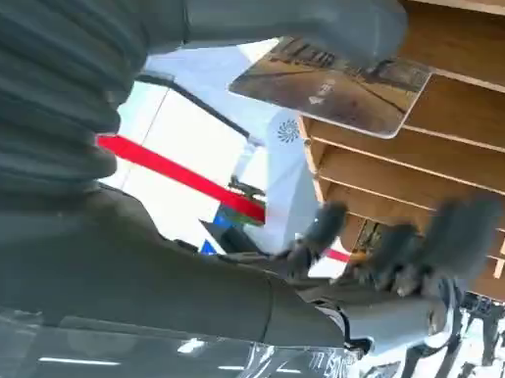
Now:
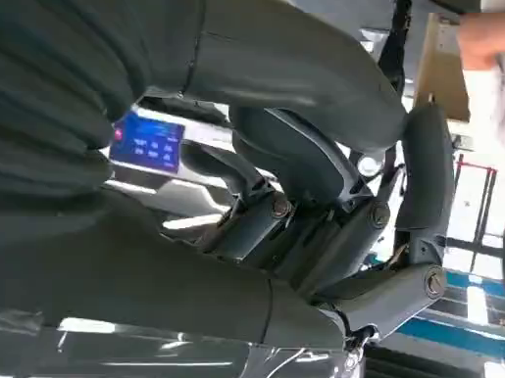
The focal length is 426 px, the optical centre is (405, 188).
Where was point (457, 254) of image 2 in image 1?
out of view
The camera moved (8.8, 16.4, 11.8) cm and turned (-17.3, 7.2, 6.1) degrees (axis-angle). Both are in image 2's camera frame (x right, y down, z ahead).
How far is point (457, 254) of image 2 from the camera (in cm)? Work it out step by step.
Match in image 1: out of view, so can't triangulate
Estimated depth ~ 821.4 cm
